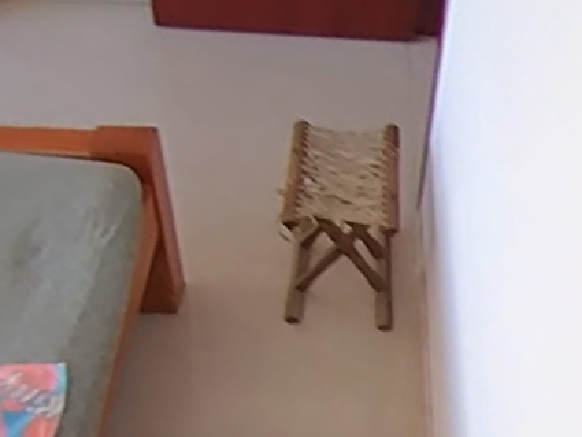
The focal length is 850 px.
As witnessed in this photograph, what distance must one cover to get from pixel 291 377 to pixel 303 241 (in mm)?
312

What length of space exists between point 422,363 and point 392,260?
0.757 ft

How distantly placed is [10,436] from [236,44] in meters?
1.405

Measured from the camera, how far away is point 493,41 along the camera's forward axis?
5.248 ft

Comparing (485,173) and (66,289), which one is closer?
(66,289)

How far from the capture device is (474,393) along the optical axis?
173.0 centimetres

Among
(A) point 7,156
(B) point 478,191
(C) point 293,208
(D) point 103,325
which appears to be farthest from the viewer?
(B) point 478,191

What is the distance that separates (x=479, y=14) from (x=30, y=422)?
3.450 feet

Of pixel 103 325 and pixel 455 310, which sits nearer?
pixel 103 325

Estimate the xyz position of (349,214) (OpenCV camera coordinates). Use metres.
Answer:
(0.113, -0.008, 1.637)

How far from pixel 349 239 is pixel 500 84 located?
42.3cm

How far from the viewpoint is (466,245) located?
1.757m

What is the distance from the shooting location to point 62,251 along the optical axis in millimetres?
1247

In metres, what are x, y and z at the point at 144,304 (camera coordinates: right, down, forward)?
(-0.275, 0.163, 1.624)

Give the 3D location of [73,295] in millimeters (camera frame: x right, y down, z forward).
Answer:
(-305, 108, 1216)

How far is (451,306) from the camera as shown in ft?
5.793

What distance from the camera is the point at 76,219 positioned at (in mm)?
1289

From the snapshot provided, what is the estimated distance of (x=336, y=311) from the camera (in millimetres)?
1824

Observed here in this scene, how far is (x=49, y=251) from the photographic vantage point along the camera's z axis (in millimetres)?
1243

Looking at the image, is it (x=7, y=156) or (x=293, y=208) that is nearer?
(x=7, y=156)

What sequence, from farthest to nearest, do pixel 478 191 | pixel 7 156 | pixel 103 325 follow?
pixel 478 191 > pixel 7 156 > pixel 103 325

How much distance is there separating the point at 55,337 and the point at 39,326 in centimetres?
2.8

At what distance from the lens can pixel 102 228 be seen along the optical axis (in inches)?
49.89
